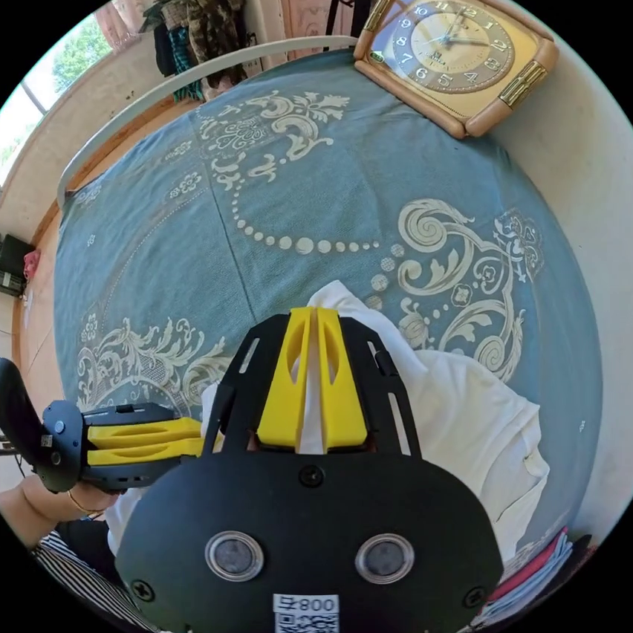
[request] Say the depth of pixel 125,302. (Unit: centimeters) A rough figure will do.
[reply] Approx. 23 cm
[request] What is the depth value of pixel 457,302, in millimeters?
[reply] Approx. 216 mm
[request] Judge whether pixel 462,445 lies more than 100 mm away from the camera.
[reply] Yes
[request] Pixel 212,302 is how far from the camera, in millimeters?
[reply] Approx. 225 mm
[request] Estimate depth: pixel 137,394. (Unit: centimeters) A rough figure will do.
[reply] Approx. 21 cm
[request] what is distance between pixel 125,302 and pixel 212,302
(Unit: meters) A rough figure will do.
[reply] Approx. 0.16 m
